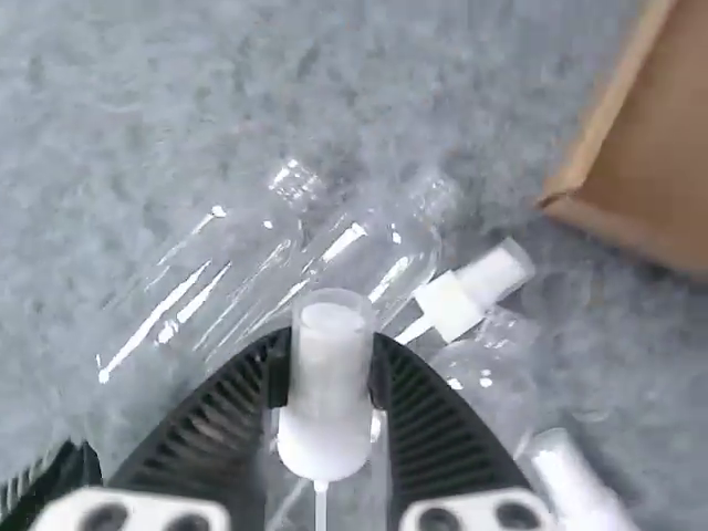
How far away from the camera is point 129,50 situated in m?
0.234

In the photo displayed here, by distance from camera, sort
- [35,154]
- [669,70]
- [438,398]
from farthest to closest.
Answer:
[35,154], [669,70], [438,398]

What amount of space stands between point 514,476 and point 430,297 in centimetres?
11.9

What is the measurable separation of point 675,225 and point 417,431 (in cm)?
14.4

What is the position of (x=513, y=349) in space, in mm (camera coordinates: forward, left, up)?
(198, -59, -33)

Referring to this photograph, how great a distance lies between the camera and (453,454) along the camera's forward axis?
9.0 centimetres

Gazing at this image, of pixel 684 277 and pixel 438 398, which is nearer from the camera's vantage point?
pixel 438 398

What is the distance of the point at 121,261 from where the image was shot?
0.771 ft

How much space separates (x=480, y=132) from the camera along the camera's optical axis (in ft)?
0.659

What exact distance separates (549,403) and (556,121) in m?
0.110

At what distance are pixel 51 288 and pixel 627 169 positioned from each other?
26.1 cm

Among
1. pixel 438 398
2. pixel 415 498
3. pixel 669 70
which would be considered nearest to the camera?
pixel 415 498

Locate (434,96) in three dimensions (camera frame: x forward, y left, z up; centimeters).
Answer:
(20.5, -2.9, 6.9)

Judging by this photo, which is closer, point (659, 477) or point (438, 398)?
point (438, 398)

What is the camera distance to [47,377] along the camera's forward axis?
24.5 cm

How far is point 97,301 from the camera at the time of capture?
238 mm

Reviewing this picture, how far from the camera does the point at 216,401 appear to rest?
102 mm

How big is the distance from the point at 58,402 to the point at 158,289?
7.8 cm

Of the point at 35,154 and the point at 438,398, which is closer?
the point at 438,398

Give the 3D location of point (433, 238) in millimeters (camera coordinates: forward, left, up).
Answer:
(205, -28, 11)

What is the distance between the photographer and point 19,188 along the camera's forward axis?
24.8 cm

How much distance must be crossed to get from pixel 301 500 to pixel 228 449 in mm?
145

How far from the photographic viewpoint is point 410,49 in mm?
207
